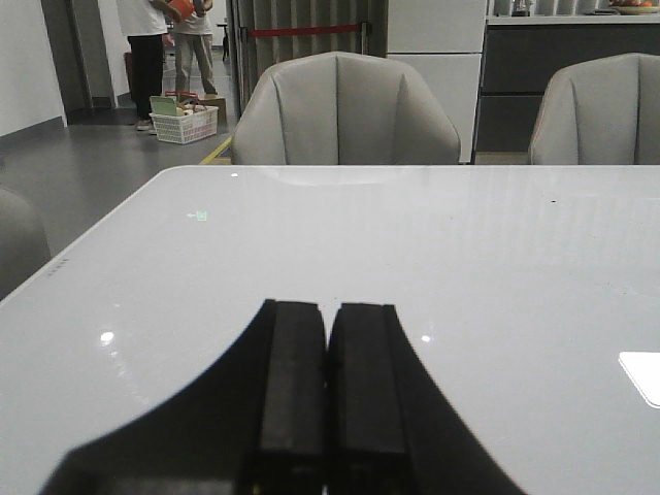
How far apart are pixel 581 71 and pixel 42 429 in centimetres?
106.4

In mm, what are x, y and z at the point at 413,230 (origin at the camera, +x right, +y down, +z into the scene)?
(103, 7, 632)

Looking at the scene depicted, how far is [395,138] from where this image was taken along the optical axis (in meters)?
1.114

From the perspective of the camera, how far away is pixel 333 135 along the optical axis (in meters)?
1.150

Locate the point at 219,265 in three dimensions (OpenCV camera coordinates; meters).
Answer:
(-0.123, 0.045, 0.556)

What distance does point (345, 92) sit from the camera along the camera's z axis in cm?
113.8

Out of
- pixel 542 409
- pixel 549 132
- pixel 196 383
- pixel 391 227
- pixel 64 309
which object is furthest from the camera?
pixel 549 132

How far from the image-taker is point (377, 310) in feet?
0.367

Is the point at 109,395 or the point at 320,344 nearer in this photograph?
the point at 320,344

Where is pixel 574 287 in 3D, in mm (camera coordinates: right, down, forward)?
(239, 61, 499)

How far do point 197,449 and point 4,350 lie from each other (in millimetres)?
442

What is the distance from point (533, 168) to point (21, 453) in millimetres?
798

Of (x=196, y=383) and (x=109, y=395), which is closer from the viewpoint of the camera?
(x=196, y=383)

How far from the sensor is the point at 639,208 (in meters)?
0.685

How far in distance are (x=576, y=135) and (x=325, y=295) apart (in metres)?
0.755

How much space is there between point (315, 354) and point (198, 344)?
35.3cm

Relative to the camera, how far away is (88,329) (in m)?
0.447

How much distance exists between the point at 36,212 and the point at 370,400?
2.580 ft

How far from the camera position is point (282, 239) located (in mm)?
616

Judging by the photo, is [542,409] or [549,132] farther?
[549,132]

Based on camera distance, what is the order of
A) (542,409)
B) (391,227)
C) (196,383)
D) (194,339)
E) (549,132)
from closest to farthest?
(196,383) → (542,409) → (194,339) → (391,227) → (549,132)

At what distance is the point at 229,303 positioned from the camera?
1.582 feet

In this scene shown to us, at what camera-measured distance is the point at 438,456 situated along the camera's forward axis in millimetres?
71
